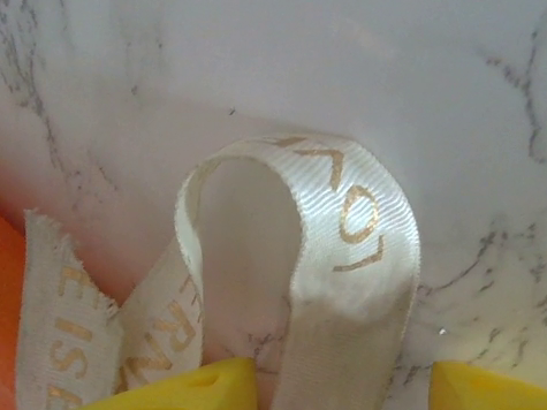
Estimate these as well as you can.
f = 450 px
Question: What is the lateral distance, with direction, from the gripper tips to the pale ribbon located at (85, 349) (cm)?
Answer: 5.8 cm to the left

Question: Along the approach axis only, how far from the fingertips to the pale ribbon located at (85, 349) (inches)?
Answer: 0.3 in

